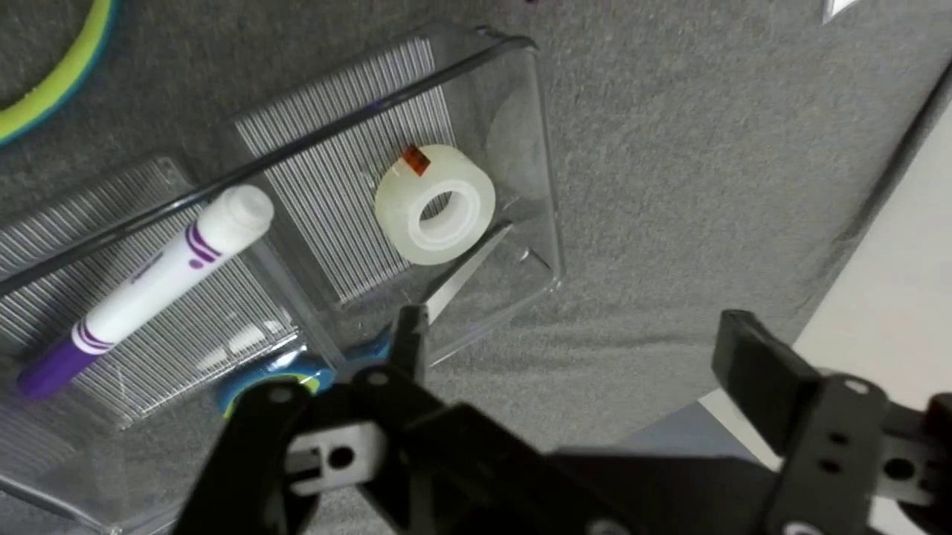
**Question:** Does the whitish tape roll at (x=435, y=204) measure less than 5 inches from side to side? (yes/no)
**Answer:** Yes

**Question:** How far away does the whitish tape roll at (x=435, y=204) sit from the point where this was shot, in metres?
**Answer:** 0.268

